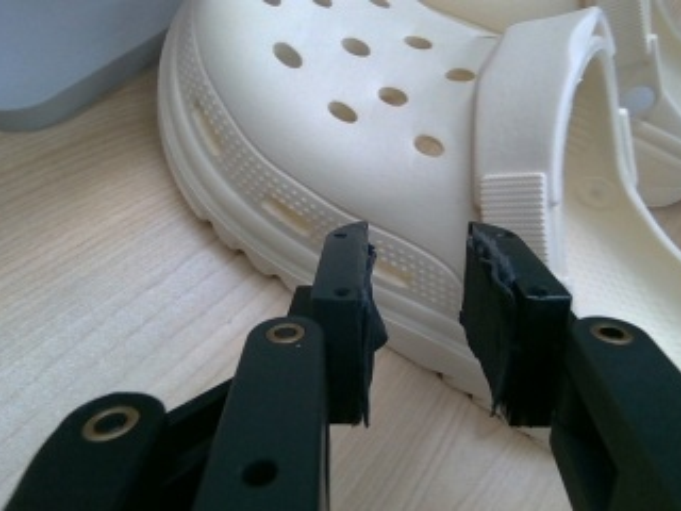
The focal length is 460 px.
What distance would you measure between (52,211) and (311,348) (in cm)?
13.7

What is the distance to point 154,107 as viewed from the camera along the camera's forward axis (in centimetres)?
19.1

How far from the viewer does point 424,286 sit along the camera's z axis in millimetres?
137

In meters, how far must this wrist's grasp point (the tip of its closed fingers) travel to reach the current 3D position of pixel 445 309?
0.037

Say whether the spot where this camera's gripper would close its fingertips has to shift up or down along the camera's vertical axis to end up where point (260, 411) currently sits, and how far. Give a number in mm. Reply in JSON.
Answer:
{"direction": "down", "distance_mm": 17}

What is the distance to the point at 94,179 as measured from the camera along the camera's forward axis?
173 mm

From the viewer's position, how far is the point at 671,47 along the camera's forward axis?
27.0 cm

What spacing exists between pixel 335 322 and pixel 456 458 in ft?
0.419

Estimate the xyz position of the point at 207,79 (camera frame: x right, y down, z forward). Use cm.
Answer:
(-3.9, -5.2, 14.0)

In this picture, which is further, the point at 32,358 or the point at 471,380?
the point at 471,380

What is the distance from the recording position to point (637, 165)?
0.760 ft

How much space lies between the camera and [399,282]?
0.466ft

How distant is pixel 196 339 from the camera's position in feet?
0.535

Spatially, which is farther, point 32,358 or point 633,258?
point 633,258

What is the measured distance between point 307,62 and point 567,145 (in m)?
0.103

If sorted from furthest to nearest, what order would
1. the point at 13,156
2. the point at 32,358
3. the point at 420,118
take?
the point at 13,156 → the point at 32,358 → the point at 420,118

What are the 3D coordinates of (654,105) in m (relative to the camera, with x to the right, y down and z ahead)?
(0.148, -0.071, 0.207)

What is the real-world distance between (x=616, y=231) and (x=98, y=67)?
208 mm

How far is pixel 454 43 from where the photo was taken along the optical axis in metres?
0.145

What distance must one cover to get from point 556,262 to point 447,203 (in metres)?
0.037

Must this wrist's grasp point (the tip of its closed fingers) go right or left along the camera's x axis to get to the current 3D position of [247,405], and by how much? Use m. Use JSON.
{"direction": "left", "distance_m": 0.029}

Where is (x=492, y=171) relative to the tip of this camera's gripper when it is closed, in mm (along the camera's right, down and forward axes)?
(22, -24, 8)

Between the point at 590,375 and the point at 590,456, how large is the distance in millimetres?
14

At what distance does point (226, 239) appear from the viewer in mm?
171

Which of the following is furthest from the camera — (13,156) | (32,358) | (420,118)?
(13,156)

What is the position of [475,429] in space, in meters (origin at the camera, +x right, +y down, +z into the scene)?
(0.054, 0.070, 0.181)

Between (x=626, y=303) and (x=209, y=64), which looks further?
(x=626, y=303)
